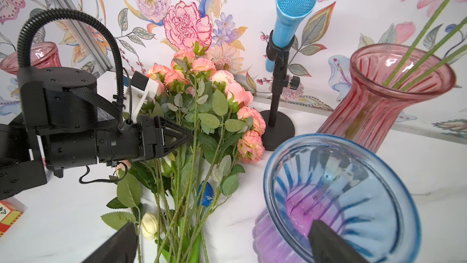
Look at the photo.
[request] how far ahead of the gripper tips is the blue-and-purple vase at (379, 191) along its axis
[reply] 4 centimetres
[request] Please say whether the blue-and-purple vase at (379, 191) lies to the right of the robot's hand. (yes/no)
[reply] yes
